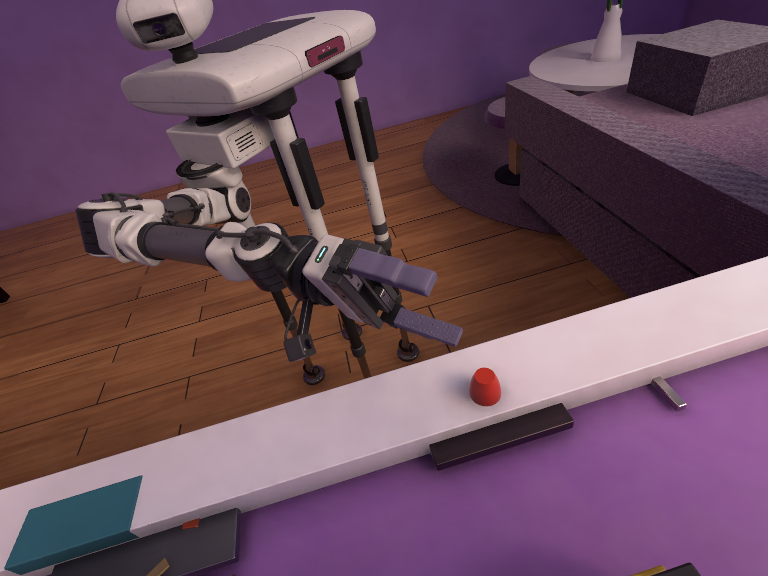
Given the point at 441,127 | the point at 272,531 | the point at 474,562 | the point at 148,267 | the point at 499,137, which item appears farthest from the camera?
the point at 441,127

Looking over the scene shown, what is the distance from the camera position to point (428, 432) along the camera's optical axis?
44.1 centimetres

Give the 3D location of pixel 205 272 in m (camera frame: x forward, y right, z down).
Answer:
(2.573, -1.141, -0.099)

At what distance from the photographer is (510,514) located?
0.404 m

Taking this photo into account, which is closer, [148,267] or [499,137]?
[148,267]

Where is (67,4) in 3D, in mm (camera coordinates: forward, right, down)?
(2857, -2247, -2012)

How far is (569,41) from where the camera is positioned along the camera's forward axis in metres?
3.790

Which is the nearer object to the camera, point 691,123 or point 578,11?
point 691,123

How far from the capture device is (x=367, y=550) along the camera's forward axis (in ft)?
1.320

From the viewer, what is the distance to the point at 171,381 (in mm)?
1922

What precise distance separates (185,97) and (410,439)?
800mm

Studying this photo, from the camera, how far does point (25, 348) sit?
7.603 feet

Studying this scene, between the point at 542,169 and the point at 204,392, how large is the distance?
201.8 cm

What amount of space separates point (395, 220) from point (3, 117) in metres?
3.253

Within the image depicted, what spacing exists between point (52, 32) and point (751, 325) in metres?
4.215

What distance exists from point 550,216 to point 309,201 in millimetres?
1631

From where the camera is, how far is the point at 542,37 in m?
3.713

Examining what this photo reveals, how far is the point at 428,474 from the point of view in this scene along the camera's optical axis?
447mm

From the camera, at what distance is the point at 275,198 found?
3185mm

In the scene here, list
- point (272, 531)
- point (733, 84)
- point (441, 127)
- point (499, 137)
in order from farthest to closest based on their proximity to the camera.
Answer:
point (441, 127)
point (499, 137)
point (733, 84)
point (272, 531)

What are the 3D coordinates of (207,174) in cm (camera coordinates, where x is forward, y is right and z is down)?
(89.9, -39.4, -25.3)

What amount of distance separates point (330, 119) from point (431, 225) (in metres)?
1.875

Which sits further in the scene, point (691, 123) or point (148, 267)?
point (148, 267)
